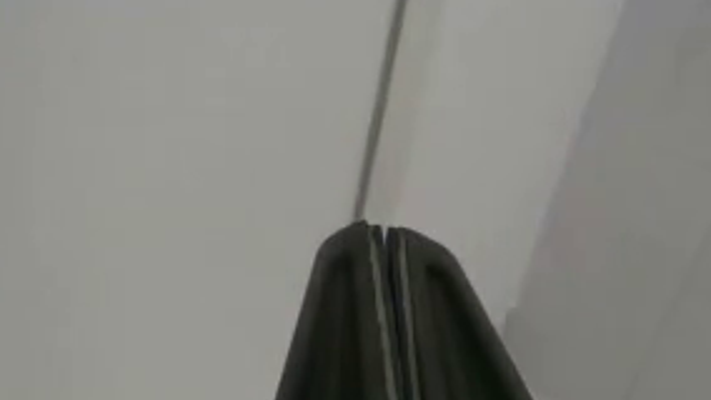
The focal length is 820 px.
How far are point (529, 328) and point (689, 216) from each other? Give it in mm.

238mm

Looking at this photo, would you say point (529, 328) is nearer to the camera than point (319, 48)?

Nope

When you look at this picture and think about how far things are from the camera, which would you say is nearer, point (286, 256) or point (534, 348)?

Point (286, 256)

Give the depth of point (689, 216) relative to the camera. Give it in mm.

882mm

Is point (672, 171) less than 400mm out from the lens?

Nope

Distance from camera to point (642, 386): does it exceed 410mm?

Yep

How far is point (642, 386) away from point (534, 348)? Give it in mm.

133mm

